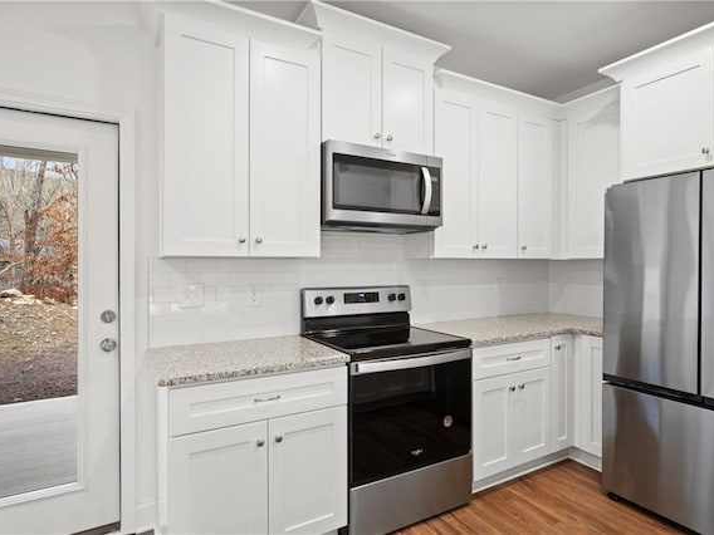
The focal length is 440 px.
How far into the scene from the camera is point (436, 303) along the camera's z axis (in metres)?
3.08

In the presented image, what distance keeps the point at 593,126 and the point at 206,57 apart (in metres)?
2.54

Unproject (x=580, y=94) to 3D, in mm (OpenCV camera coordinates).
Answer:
(1761, -1365, 3461)

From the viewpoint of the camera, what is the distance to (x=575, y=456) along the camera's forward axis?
2946 mm

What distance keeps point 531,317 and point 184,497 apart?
2.70m

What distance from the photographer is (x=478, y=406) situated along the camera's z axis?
2442 millimetres

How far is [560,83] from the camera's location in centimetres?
333

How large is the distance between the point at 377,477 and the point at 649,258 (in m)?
1.74

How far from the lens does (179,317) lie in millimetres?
2222

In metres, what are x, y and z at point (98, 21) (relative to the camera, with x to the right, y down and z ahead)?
(-1.22, -1.16, 2.06)

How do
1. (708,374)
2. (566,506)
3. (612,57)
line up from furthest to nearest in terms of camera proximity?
(612,57) → (566,506) → (708,374)

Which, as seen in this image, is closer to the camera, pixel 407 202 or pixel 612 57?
pixel 407 202

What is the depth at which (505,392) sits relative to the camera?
2550 mm

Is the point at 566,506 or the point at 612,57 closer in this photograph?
the point at 566,506

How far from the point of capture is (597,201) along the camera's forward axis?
3.01 metres

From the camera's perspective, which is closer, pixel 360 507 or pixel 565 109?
pixel 360 507

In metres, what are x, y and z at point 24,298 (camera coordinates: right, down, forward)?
(-1.53, 0.14, 2.00)

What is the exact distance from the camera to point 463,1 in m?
2.25

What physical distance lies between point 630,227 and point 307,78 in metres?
1.84

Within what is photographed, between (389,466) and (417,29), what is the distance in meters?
2.38

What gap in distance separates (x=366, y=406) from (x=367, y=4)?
2.03 metres

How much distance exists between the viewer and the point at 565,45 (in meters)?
2.72

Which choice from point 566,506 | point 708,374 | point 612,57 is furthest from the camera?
point 612,57
